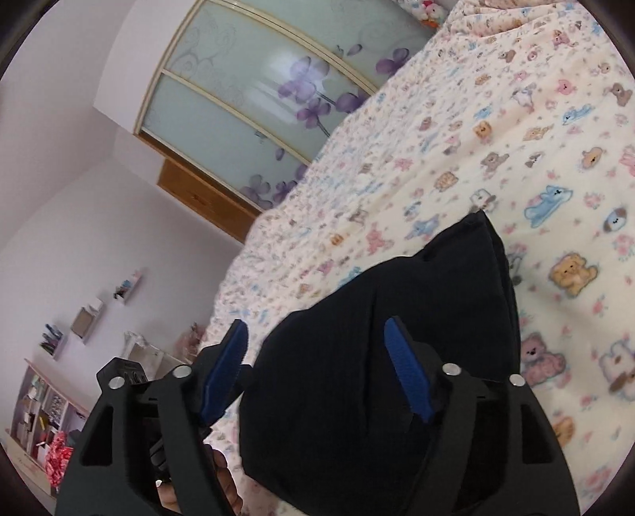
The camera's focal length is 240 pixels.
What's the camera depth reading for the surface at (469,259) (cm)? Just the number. 14.0
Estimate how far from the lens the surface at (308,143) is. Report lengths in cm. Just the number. 199.2
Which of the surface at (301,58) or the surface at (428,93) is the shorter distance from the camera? surface at (428,93)
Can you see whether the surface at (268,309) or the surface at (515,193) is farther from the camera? surface at (268,309)
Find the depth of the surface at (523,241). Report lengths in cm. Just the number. 13.8
